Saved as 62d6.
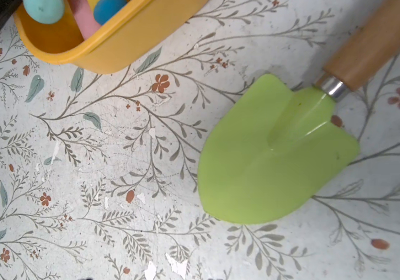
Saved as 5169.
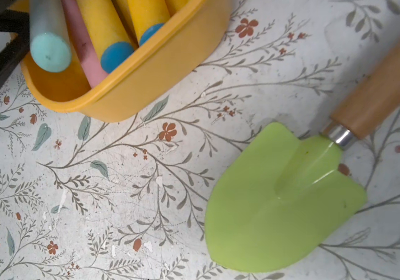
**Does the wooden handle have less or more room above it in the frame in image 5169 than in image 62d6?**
More.

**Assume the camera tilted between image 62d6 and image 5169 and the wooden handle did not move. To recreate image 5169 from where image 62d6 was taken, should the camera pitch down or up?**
Up.

